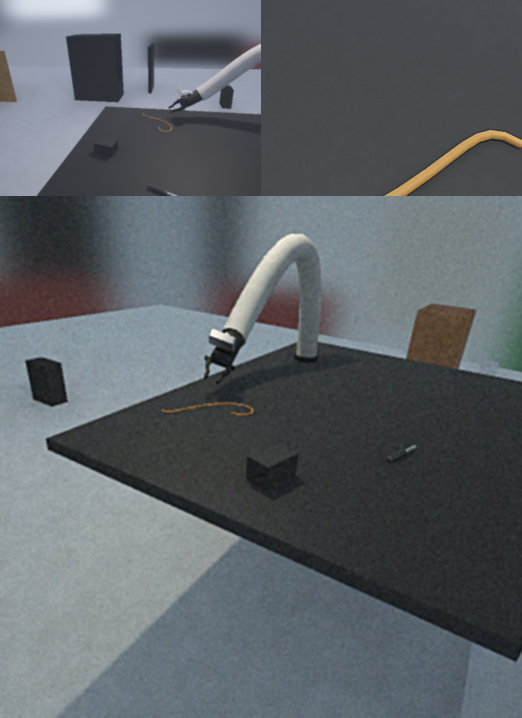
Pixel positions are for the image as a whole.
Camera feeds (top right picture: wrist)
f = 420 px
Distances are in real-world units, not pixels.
* **the point at (444, 135) to the point at (303, 13) straight line:** 5.4 inches
* **estimated depth of the point at (283, 6):** 11.5 inches
* **depth of the point at (303, 13):** 11.5 inches
* **the point at (374, 138) distance from the point at (456, 129):** 1.9 inches
* **the point at (444, 135) z-depth:** 8.7 inches
* **the point at (374, 138) z distance from camera:** 8.2 inches
* **range to the point at (456, 129):** 9.0 inches
